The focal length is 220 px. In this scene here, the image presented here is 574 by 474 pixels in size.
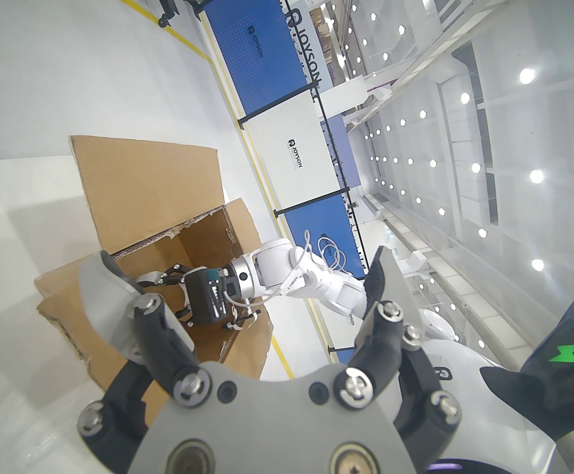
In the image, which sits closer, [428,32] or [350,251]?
[350,251]

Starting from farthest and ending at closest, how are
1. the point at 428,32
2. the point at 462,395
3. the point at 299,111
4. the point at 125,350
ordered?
the point at 428,32
the point at 299,111
the point at 462,395
the point at 125,350

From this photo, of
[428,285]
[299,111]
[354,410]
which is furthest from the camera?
[428,285]

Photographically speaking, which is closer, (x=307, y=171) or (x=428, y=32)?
(x=307, y=171)

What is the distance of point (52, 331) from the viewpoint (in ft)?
0.861

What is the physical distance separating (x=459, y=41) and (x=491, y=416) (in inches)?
255.08

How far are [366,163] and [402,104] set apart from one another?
1.961 meters

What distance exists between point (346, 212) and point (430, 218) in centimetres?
526.1

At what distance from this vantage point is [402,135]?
6.592m

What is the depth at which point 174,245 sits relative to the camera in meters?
0.519

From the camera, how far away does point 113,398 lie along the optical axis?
71 mm

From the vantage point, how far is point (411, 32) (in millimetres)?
4426

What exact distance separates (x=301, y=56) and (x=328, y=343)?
4337 mm

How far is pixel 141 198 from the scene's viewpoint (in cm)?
25.7

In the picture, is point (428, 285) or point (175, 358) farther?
point (428, 285)

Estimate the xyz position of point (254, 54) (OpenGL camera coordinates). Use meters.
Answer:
(-0.242, 2.368, -2.625)

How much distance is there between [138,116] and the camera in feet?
4.331

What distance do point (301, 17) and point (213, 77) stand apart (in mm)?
2256

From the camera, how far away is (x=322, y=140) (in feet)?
9.045

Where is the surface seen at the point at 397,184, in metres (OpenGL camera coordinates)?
(4.362, 2.006, -7.465)

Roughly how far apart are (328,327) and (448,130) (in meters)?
5.493

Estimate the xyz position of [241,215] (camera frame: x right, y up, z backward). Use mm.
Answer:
(-84, 66, -561)

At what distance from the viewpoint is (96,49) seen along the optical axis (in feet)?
3.659
